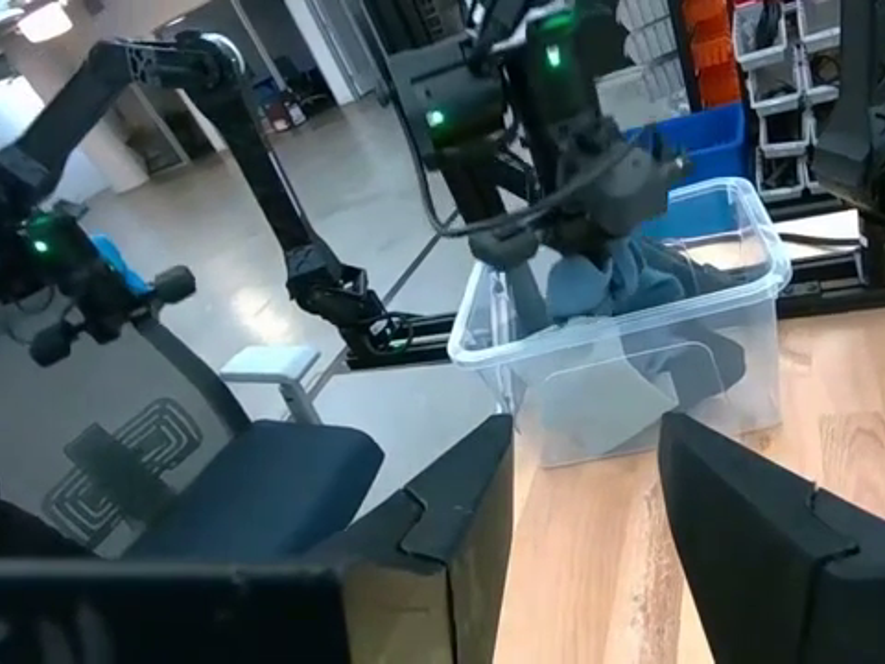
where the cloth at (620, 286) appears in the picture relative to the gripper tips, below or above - Above.
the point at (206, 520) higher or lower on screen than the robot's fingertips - Lower.
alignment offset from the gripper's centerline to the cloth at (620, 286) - Right 5.6 cm, down 6.3 cm.
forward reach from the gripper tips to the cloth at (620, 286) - 32.1 cm.
